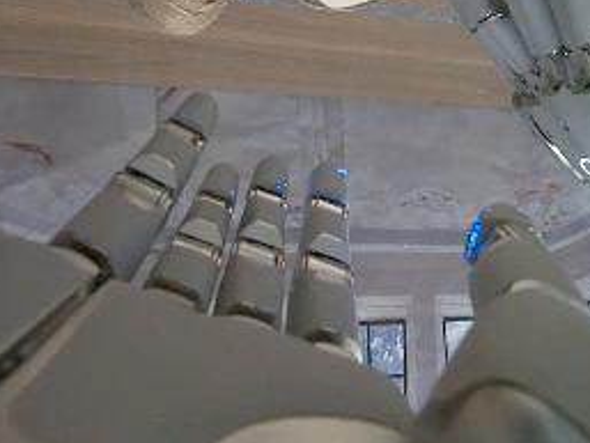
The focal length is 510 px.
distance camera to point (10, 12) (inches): 18
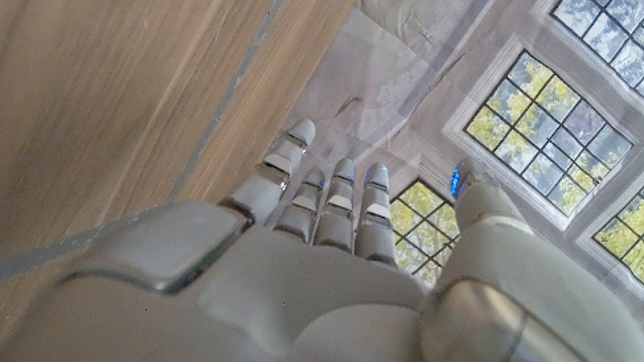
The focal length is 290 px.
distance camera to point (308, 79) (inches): 24
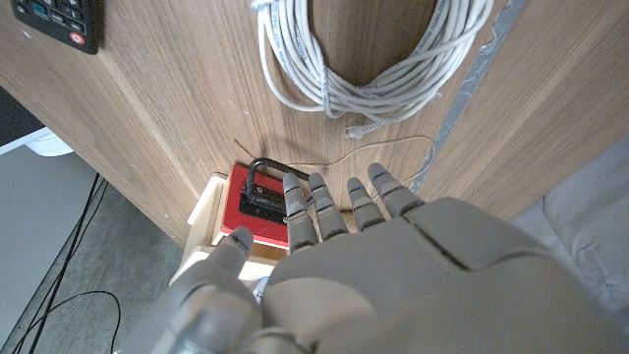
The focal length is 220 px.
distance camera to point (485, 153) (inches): 13
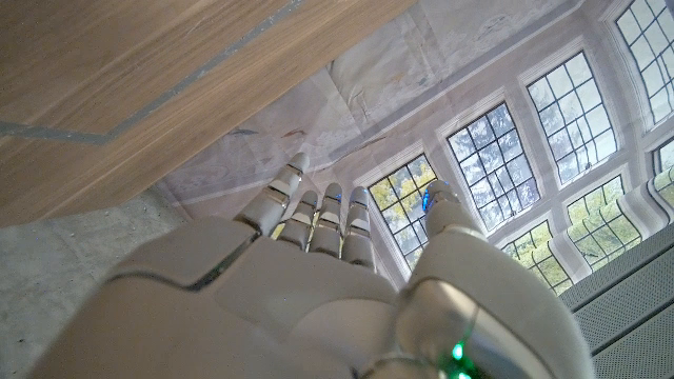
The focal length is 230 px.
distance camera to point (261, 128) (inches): 25
